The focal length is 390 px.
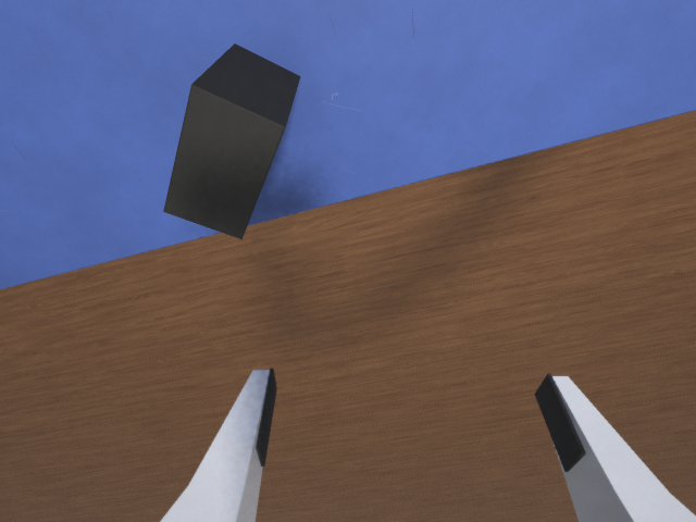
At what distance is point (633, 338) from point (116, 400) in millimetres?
2388

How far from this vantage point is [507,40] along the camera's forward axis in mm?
242

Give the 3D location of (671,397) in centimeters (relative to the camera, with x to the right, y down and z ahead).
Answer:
(163.8, 69.1, 196.3)

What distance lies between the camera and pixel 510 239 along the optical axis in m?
1.316

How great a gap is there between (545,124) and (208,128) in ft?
0.751

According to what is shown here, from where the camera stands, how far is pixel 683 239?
1.329 m

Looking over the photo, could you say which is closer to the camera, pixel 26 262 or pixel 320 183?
pixel 320 183

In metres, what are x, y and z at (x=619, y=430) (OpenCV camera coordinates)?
(1.517, 0.945, 2.167)

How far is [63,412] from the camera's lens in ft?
6.405

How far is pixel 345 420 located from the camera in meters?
2.048

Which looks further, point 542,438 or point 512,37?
point 542,438

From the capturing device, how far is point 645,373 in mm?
1826

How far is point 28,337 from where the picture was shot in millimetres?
1588

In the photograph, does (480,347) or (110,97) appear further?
(480,347)

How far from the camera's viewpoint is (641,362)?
1771mm

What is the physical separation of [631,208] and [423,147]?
50.70 inches

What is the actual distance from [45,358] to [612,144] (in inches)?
89.39
